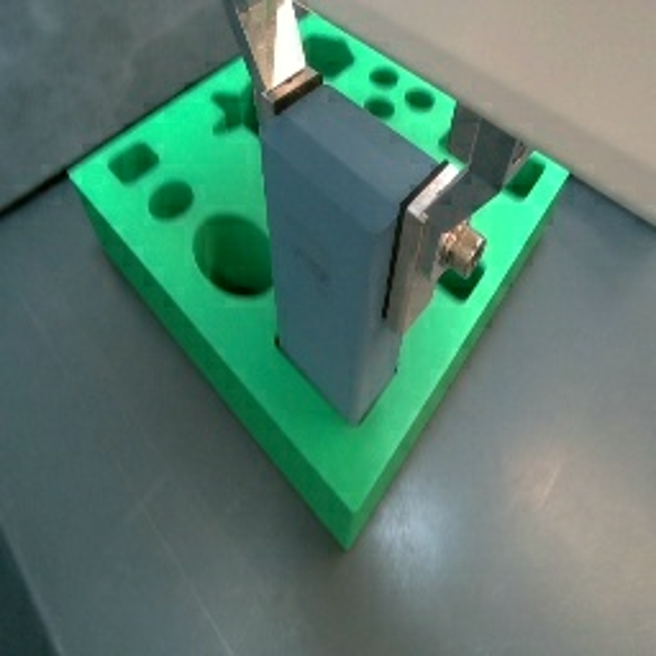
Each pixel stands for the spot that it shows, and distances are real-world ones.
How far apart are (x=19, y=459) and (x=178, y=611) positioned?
0.113m

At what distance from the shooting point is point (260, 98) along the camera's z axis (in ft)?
0.418

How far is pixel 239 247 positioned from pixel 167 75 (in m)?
0.192

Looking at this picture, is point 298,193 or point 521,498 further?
point 521,498

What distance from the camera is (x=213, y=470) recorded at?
0.218m

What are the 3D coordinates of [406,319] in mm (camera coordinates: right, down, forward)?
(27, -3, 128)

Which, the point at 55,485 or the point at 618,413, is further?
the point at 618,413

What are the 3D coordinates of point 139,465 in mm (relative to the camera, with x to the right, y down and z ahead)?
(-99, 55, 218)

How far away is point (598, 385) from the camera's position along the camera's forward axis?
0.244 meters

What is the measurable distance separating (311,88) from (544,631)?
0.669 ft

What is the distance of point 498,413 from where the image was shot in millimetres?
235

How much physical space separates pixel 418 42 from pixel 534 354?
221mm

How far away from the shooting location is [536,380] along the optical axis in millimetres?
245

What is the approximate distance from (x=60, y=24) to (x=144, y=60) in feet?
0.203

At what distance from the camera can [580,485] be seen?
0.708 ft

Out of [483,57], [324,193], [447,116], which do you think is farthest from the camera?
[447,116]

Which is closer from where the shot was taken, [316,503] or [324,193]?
[324,193]

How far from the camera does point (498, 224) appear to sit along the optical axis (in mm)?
234

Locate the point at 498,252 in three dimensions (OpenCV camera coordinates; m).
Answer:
(0.100, -0.033, 0.224)

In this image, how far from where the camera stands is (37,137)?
30.7 cm

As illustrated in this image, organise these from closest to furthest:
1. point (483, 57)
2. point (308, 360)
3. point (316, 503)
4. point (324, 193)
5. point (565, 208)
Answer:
point (483, 57) → point (324, 193) → point (308, 360) → point (316, 503) → point (565, 208)

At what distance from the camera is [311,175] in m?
0.116

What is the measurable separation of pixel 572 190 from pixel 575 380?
143mm
